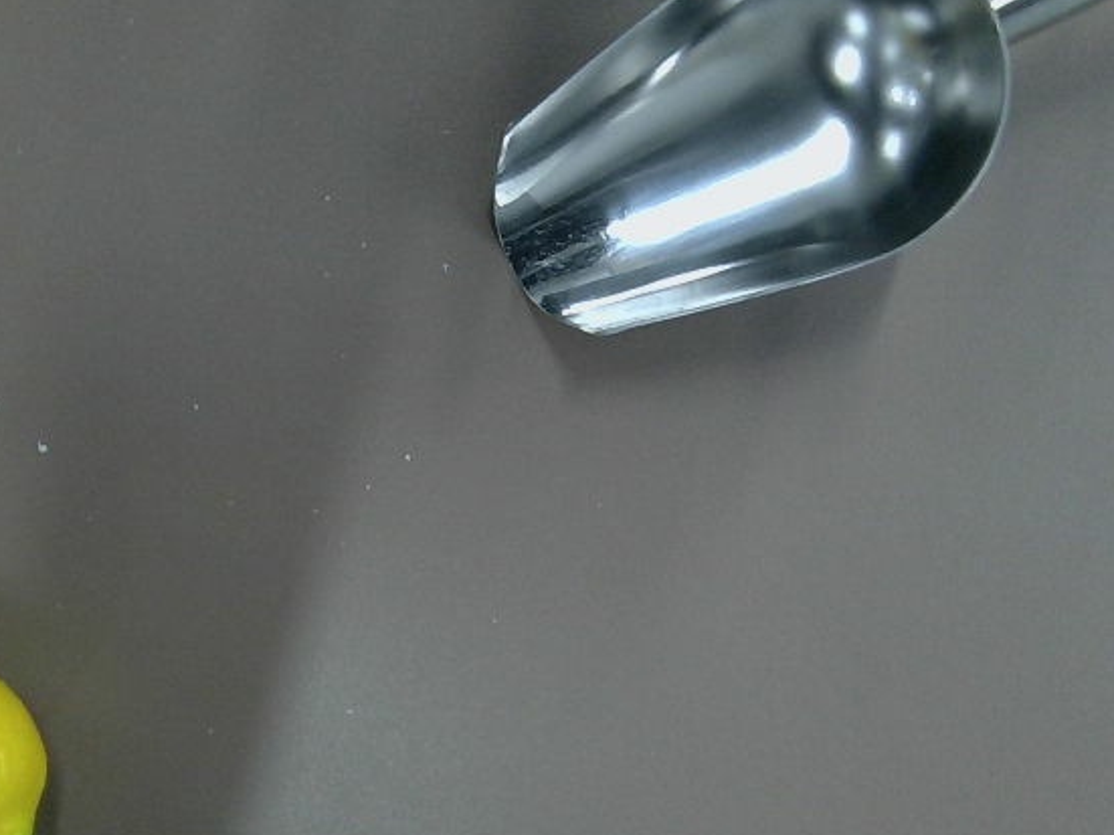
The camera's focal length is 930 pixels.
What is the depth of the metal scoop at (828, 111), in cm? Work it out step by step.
True size ≈ 15.2 cm
Opposite edges: (494, 195), (1010, 66)
Size in pixels = √((1010 - 494)² + (195 - 66)²) = 532 px
Distance = focal length · true size / size in pixels = 930 · 15.2 / 532 = 26.6 cm
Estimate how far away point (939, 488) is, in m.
0.31
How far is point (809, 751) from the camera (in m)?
0.32
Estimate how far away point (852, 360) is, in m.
0.31
